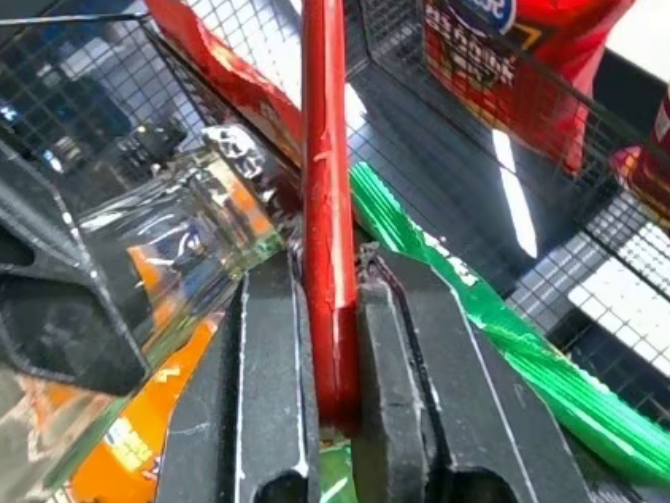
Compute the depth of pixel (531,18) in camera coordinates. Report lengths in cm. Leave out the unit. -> 33.4
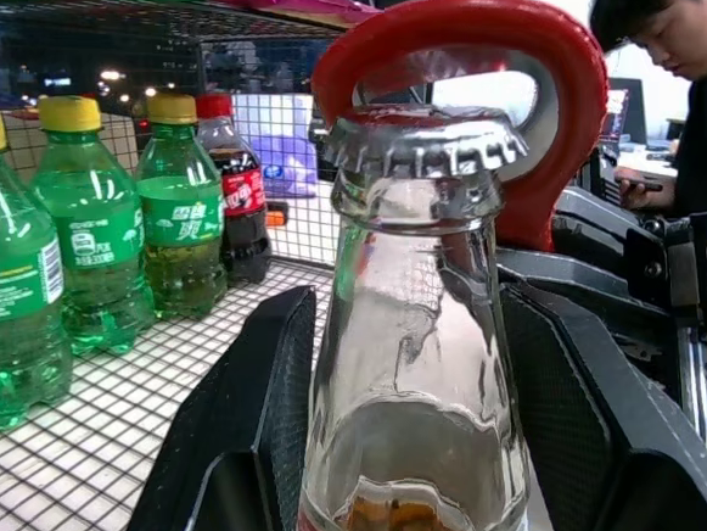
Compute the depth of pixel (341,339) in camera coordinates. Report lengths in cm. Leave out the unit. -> 8.3
